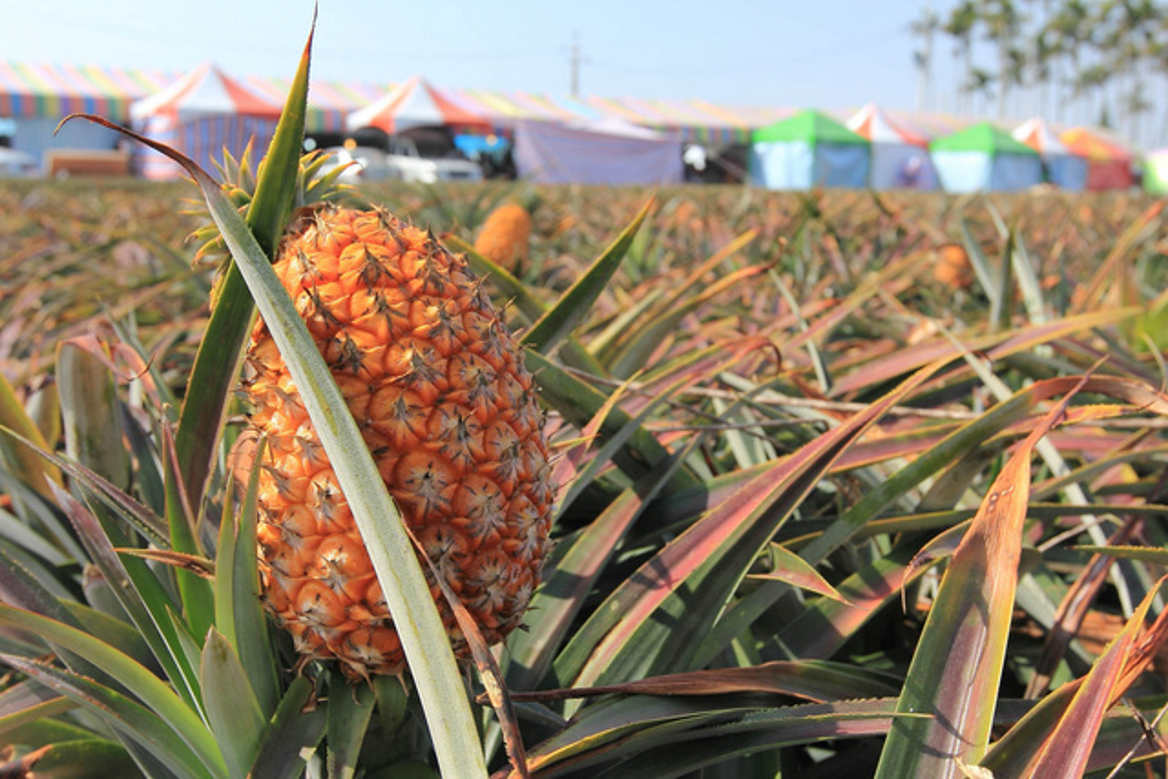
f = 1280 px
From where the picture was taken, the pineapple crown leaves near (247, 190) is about 533 mm away.
